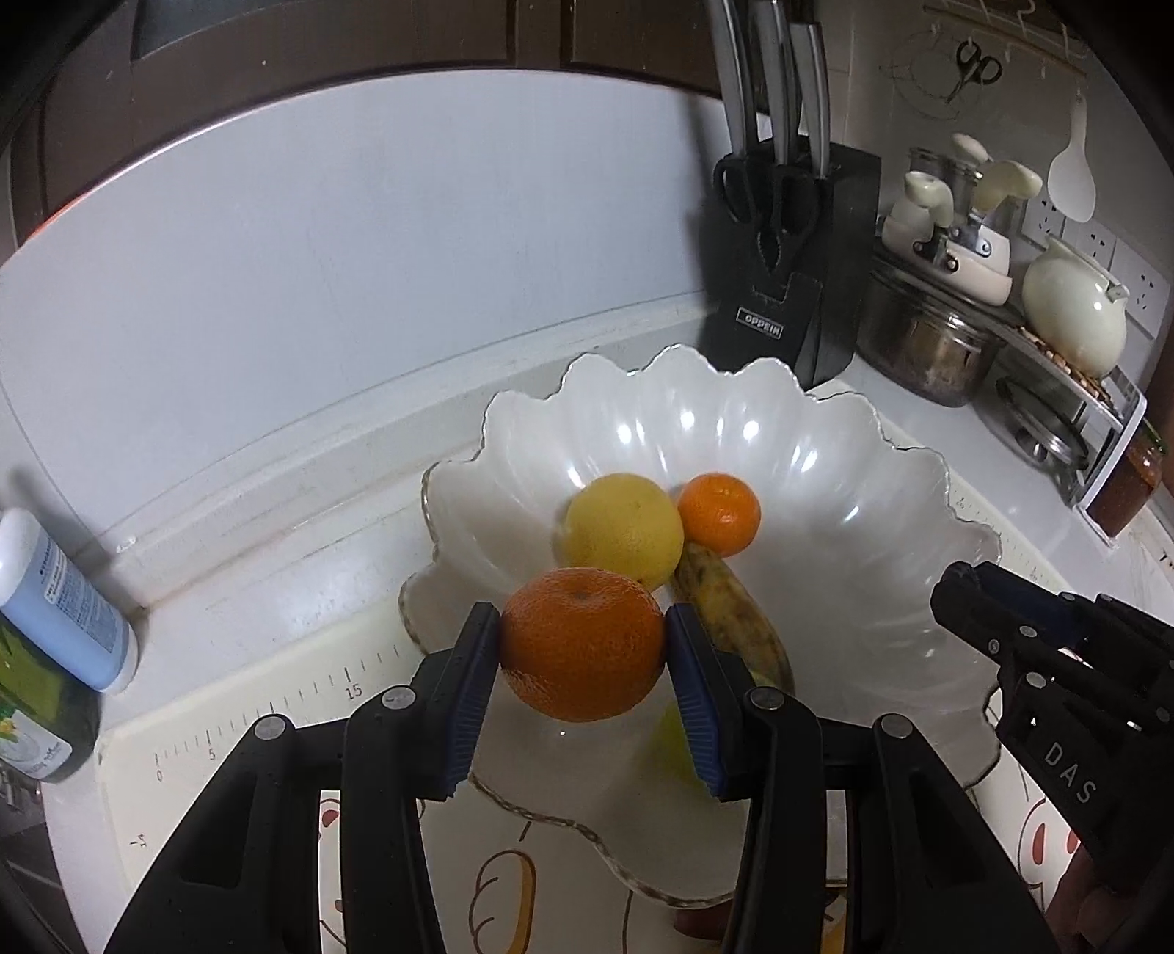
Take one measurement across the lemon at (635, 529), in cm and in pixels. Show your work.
Physical size: about 5.3 cm
Endpoints: (568, 509), (683, 544)
Size in the image = sqrt((683 - 568)^2 + (544 - 509)^2) = 120 px
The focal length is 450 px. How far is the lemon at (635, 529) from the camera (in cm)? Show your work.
Depth = focal length * physical size / size in the image = 450 * 5.3 / 120 = 19.9 cm
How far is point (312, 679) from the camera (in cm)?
18.7
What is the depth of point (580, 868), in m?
0.136
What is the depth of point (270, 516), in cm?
23.8
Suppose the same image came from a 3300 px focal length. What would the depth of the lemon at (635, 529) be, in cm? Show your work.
Depth = focal length * physical size / size in the image = 3300 * 5.3 / 120 = 145.8 cm
